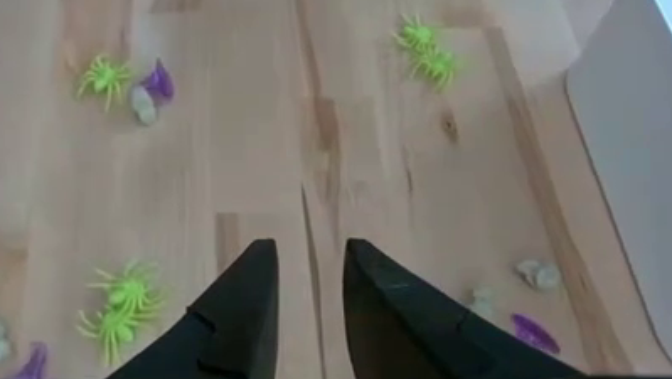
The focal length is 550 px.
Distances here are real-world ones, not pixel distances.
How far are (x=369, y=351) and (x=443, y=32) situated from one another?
0.899ft

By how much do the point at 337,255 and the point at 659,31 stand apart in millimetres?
169

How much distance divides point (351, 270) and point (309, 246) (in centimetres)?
16.5

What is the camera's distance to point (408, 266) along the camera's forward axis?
266mm

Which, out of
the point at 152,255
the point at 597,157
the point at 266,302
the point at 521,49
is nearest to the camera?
the point at 266,302

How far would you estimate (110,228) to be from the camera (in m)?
0.249

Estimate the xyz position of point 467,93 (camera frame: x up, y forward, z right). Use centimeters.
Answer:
(5.4, 31.4, 7.2)

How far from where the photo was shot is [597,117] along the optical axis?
0.300 meters

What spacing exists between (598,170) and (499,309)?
97 mm

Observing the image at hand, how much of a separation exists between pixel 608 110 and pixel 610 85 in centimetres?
1.3

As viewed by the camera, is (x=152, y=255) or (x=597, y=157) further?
(x=597, y=157)

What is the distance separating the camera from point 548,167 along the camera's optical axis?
0.991ft

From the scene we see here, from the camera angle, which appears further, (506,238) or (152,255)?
(506,238)

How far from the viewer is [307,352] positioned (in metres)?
0.242

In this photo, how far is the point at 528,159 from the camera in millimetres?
302

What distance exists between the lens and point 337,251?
0.264m

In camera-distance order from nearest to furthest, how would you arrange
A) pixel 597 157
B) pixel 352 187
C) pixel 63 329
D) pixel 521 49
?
1. pixel 63 329
2. pixel 352 187
3. pixel 597 157
4. pixel 521 49

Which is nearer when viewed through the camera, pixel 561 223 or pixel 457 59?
pixel 561 223

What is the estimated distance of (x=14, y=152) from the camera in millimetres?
257

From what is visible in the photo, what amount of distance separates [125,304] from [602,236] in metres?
0.233

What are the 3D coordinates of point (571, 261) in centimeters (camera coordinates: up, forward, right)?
(-3.5, 28.1, 11.3)

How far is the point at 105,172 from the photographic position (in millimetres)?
260

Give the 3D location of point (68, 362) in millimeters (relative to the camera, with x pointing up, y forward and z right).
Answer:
(-74, 222, -114)
